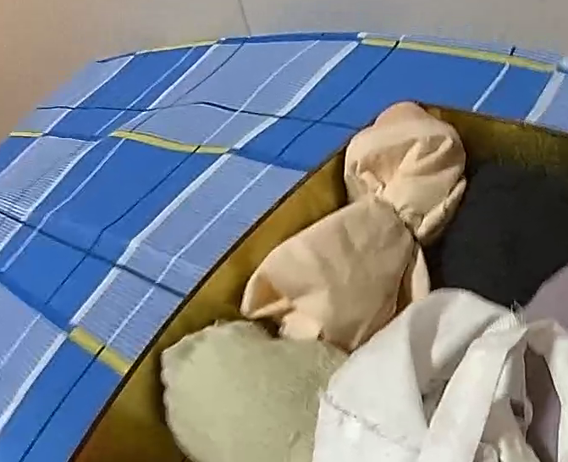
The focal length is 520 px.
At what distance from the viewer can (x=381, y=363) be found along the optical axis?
14.1cm

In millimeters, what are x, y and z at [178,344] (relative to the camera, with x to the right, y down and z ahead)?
(-41, 41, 193)

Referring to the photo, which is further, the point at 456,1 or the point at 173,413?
the point at 456,1

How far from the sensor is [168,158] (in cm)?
43.1

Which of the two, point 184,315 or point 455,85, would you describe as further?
point 455,85

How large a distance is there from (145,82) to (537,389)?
0.59m

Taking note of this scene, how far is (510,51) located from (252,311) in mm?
342

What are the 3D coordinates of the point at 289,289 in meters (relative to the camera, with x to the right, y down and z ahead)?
(0.002, 0.022, 0.197)

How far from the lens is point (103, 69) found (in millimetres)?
728

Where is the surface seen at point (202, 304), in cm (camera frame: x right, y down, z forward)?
(-3.2, 2.7, 20.3)

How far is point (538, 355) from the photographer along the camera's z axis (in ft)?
0.42

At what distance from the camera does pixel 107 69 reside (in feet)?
2.36

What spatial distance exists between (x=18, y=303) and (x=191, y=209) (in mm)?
154

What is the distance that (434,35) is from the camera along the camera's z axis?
17.83 inches

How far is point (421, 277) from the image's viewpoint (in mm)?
206

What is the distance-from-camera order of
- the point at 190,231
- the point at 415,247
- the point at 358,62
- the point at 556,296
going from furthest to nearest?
the point at 358,62 > the point at 190,231 > the point at 415,247 > the point at 556,296

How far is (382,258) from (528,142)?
0.10 metres

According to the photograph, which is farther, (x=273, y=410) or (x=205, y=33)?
(x=205, y=33)

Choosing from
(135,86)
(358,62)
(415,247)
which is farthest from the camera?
(135,86)

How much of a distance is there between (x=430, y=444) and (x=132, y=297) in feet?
0.78

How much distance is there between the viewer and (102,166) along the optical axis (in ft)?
1.55

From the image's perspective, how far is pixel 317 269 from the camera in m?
0.20

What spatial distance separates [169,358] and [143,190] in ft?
0.79
